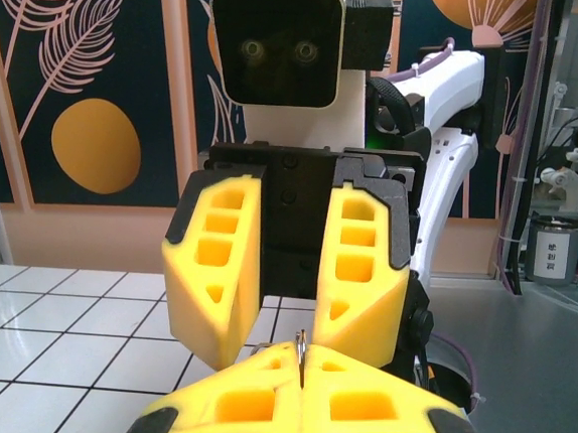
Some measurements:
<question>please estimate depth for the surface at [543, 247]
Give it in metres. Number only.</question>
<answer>0.682</answer>
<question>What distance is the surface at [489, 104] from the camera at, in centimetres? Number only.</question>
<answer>44.1</answer>
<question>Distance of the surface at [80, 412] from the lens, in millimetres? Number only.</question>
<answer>433</answer>
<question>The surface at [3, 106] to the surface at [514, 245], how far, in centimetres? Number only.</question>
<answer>97.2</answer>
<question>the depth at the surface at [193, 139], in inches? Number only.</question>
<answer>28.8</answer>
